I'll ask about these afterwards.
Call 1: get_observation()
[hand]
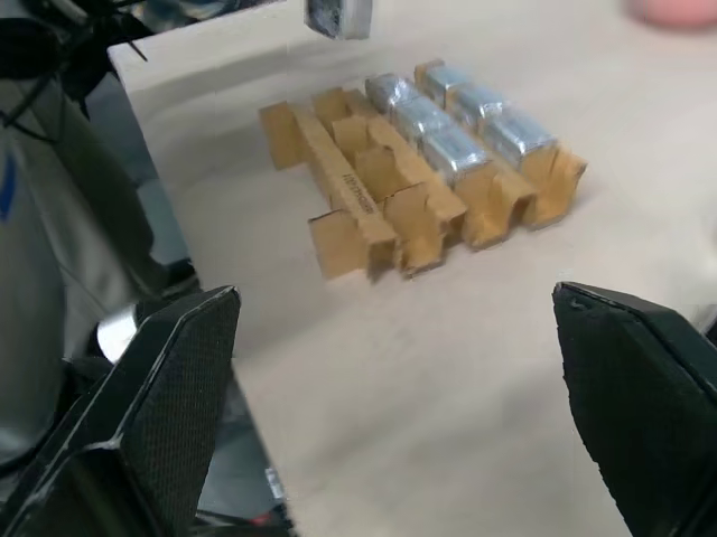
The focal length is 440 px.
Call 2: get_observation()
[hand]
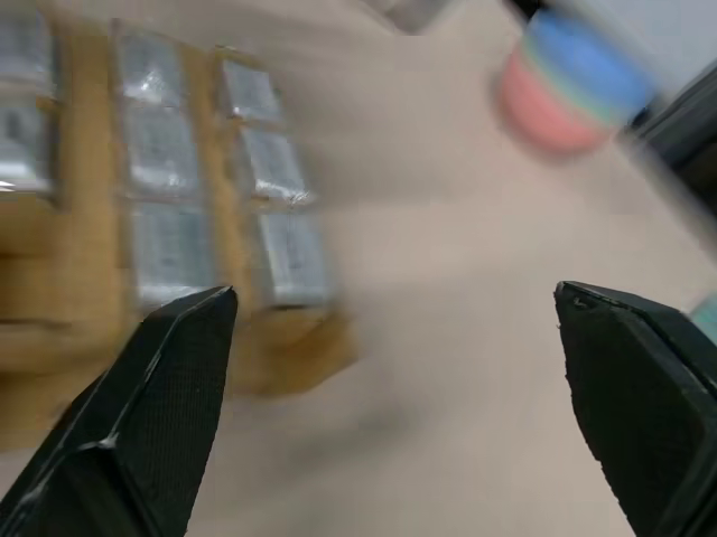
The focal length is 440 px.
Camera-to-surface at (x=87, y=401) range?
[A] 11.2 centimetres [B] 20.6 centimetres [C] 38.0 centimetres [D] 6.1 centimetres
[D] 6.1 centimetres
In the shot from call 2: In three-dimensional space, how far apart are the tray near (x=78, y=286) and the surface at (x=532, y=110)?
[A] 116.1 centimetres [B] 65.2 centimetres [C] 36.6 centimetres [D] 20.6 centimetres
[C] 36.6 centimetres
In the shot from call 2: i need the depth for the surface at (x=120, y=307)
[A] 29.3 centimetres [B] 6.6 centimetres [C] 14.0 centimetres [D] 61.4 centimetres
[C] 14.0 centimetres
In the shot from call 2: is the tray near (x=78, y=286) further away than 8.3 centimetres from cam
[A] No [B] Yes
[B] Yes
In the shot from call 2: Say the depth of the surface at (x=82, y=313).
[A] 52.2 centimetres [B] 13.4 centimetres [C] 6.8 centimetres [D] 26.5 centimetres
[B] 13.4 centimetres
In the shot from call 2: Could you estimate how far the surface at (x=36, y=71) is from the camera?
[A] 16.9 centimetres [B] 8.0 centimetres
[A] 16.9 centimetres
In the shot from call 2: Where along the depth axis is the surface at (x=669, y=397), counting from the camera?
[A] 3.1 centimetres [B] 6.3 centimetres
[B] 6.3 centimetres
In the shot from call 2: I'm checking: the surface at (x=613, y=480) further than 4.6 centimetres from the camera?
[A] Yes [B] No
[A] Yes
